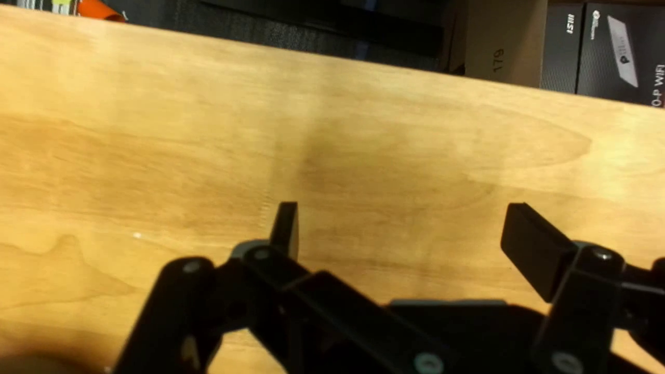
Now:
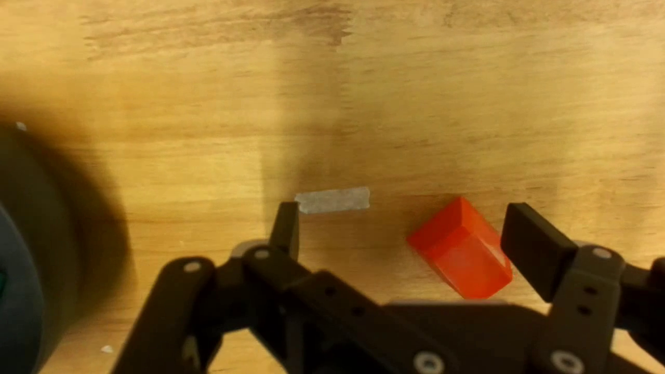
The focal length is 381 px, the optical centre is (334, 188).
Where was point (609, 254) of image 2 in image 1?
on the gripper
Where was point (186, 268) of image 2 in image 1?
on the gripper
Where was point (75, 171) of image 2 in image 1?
out of view
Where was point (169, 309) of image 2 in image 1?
on the gripper
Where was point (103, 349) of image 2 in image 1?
out of view
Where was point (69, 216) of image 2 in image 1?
out of view
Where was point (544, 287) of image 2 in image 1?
on the gripper
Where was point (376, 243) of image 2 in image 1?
out of view
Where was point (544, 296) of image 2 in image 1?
on the gripper
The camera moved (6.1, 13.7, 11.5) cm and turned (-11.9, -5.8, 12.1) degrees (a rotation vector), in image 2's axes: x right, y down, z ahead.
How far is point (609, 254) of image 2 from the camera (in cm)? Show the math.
Match in image 1: it moves with the camera, so can't triangulate
Depth ≈ 11.4 cm
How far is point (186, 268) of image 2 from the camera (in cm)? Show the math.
Match in image 1: it moves with the camera, so can't triangulate
Depth ≈ 10.3 cm
